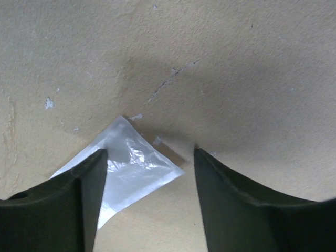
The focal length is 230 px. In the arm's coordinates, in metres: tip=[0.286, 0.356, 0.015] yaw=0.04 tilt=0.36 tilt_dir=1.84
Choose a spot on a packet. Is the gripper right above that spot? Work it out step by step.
Packet: pixel (136, 168)
Going straight down, the gripper lands at: (151, 148)
Offset right in the picture ≈ -0.010 m
Offset up in the picture ≈ -0.018 m
Picture right, in the arm's axes = (cos(yaw), sin(yaw)) = (cos(0.04), sin(0.04)) = (0.999, 0.040)
Picture up, in the arm's axes = (-sin(yaw), cos(yaw)) = (-0.040, 0.999)
Move = offset right × picture right + offset up × picture up = -0.010 × (0.999, 0.040) + (-0.018) × (-0.040, 0.999) = (-0.009, -0.018) m
Goal = tip + move = (0.286, 0.356) + (-0.009, -0.018) = (0.277, 0.338) m
Distance to move = √((-0.009)² + (-0.018)²) = 0.02012 m
Lined up (within 0.02 m)? 0.02012 ≥ 0.02, so no
